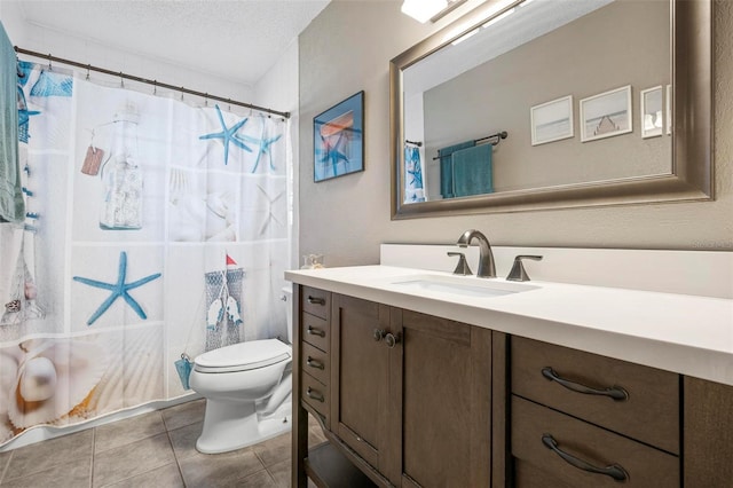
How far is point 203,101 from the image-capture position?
7.59 ft

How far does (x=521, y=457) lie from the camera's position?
2.00 feet

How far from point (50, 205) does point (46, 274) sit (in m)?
0.35

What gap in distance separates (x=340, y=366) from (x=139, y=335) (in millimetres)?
1560

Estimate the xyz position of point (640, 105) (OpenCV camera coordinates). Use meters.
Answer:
(0.71, -0.36, 0.87)

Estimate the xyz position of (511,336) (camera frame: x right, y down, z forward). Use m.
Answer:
(0.27, 0.17, 0.63)

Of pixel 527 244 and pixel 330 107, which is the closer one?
pixel 527 244

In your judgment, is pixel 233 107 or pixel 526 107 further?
pixel 233 107

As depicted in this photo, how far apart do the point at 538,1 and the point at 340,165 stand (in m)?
1.14

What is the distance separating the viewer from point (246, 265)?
232 cm

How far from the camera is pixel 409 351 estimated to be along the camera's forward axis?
847 millimetres

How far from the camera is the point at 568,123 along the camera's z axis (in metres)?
1.00

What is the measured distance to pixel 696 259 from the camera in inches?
29.9

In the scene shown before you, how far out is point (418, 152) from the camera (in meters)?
1.47

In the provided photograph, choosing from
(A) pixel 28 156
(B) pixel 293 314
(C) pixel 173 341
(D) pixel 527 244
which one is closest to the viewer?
(D) pixel 527 244

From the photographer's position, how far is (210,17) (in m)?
2.06

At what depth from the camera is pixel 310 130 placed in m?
2.22

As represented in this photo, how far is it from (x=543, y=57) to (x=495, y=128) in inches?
9.7

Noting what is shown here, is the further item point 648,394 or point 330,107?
point 330,107

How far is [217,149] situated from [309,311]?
1511 mm

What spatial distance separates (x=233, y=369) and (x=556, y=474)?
1.46m

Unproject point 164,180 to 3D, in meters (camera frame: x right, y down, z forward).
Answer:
(-1.23, -0.39, 2.03)

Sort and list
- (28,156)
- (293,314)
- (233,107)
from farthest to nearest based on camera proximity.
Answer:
(233,107) > (28,156) > (293,314)
